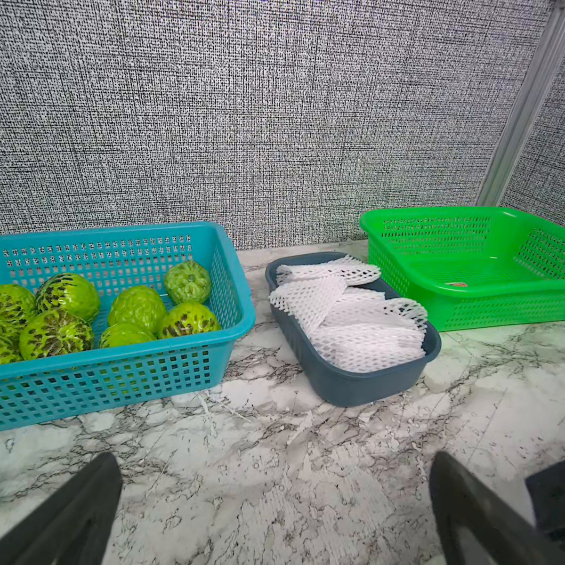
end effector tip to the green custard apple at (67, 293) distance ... 393 mm
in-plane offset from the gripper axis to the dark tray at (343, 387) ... right by 80 mm and down by 148 mm
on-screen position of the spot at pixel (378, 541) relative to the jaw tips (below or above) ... below
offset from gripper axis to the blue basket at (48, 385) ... left by 197 mm and down by 113 mm
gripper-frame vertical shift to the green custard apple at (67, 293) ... down by 96 mm
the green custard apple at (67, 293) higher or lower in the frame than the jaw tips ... higher
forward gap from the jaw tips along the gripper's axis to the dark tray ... 189 mm
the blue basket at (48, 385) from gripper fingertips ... 274 mm
